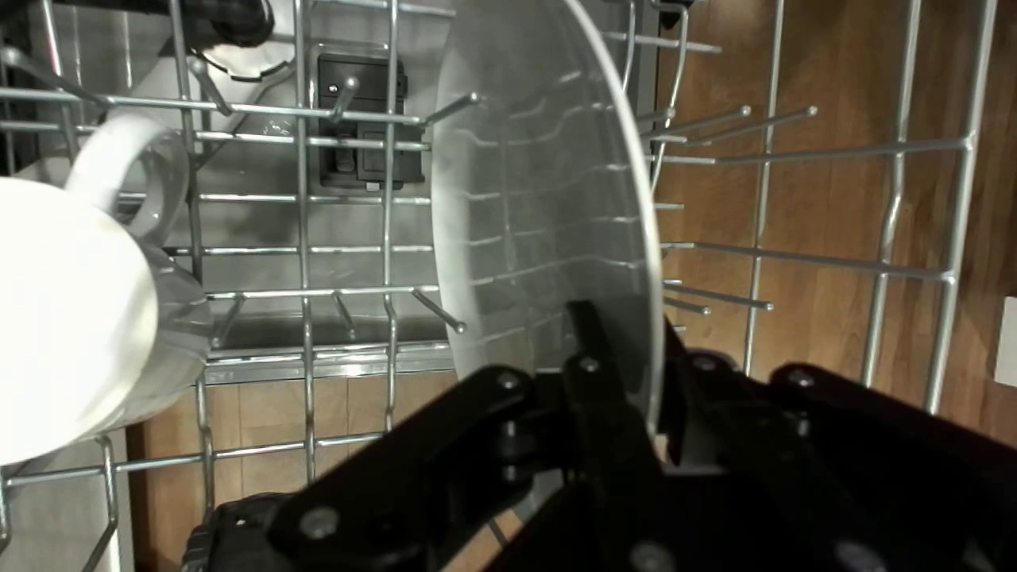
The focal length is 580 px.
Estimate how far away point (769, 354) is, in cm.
117.8
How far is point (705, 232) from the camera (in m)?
1.09
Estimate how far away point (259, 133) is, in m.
0.29
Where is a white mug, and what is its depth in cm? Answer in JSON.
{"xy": [104, 307], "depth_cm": 17.6}
